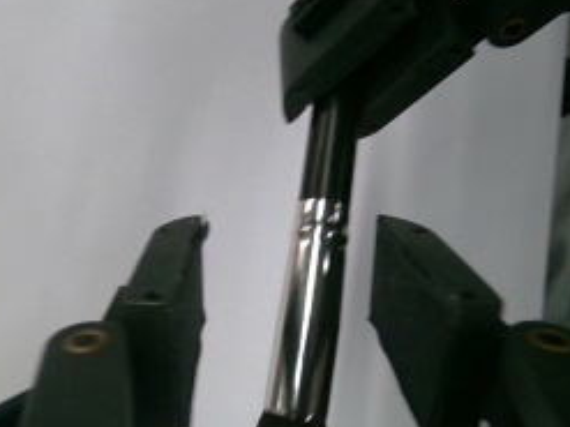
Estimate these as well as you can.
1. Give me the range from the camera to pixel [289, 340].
10.2 cm.
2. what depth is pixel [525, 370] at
6.6 cm.
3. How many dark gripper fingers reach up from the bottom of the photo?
Two gripper fingers reach up from the bottom.
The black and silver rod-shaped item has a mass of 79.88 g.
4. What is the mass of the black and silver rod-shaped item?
79.88 g
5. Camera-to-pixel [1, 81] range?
24.8 cm.
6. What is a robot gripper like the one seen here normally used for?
Grasping and holding objects
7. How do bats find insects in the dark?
Many bats use echolocation, making calls and listening for the echoes.
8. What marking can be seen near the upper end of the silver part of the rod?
There are ring-shaped grooves running around it.
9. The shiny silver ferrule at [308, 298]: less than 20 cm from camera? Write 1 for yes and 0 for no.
1
